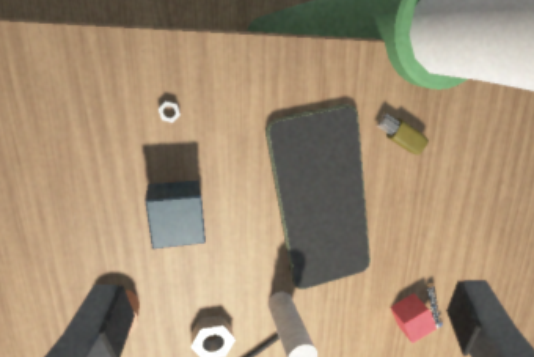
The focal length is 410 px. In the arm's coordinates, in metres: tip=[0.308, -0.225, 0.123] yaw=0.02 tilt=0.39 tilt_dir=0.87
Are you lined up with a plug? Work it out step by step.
Plug: at (402, 134)
Spot straight below the gripper: (220, 147)
Offset right in the picture ≈ 0.147 m
Offset up in the picture ≈ 0.004 m
Picture right, in the arm's axes = (cos(yaw), sin(yaw)) = (cos(0.02), sin(0.02)) = (1.000, 0.020)
Picture up, in the arm's axes = (-sin(yaw), cos(yaw)) = (-0.020, 1.000)
Move = offset right * picture right + offset up * picture up = 0.147 * (1.000, 0.020) + 0.004 * (-0.020, 1.000) = (0.147, 0.007) m
Target = tip + move = (0.308, -0.225) + (0.147, 0.007) = (0.455, -0.218) m
Distance to move = sqrt(0.147^2 + 0.007^2) = 0.147 m
Lined up (within 0.02 m)? 0.147 >= 0.02, so no
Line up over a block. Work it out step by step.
Block: at (175, 214)
Spot straight below the gripper: (220, 147)
Offset right in the picture ≈ -0.039 m
Offset up in the picture ≈ -0.036 m
Picture right, in the arm's axes = (cos(yaw), sin(yaw)) = (cos(0.02), sin(0.02)) = (1.000, 0.020)
Picture up, in the arm's axes = (-sin(yaw), cos(yaw)) = (-0.020, 1.000)
Move = offset right * picture right + offset up * picture up = -0.039 * (1.000, 0.020) + (-0.036) * (-0.020, 1.000) = (-0.038, -0.037) m
Target = tip + move = (0.308, -0.225) + (-0.038, -0.037) = (0.270, -0.262) m
Distance to move = sqrt((-0.038)^2 + (-0.037)^2) = 0.053 m
Lined up before moving (within 0.02 m)? 0.053 >= 0.02, so no
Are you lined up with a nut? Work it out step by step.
Nut: at (164, 115)
Spot straight below the gripper: (220, 147)
Offset right in the picture ≈ -0.038 m
Offset up in the picture ≈ 0.027 m
Picture right, in the arm's axes = (cos(yaw), sin(yaw)) = (cos(0.02), sin(0.02)) = (1.000, 0.020)
Picture up, in the arm's axes = (-sin(yaw), cos(yaw)) = (-0.020, 1.000)
Move = offset right * picture right + offset up * picture up = -0.038 * (1.000, 0.020) + 0.027 * (-0.020, 1.000) = (-0.039, 0.026) m
Target = tip + move = (0.308, -0.225) + (-0.039, 0.026) = (0.269, -0.199) m
Distance to move = sqrt((-0.039)^2 + 0.026^2) = 0.047 m
Lined up (within 0.02 m)? 0.047 >= 0.02, so no
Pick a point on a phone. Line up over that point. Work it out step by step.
Phone: at (321, 192)
Spot straight below the gripper: (220, 147)
Offset right in the picture ≈ 0.078 m
Offset up in the picture ≈ -0.042 m
Picture right, in the arm's axes = (cos(yaw), sin(yaw)) = (cos(0.02), sin(0.02)) = (1.000, 0.020)
Picture up, in the arm's axes = (-sin(yaw), cos(yaw)) = (-0.020, 1.000)
Move = offset right * picture right + offset up * picture up = 0.078 * (1.000, 0.020) + (-0.042) * (-0.020, 1.000) = (0.079, -0.040) m
Target = tip + move = (0.308, -0.225) + (0.079, -0.040) = (0.387, -0.265) m
Distance to move = sqrt(0.079^2 + (-0.040)^2) = 0.089 m
Lined up before moving (within 0.02 m)? 0.089 >= 0.02, so no
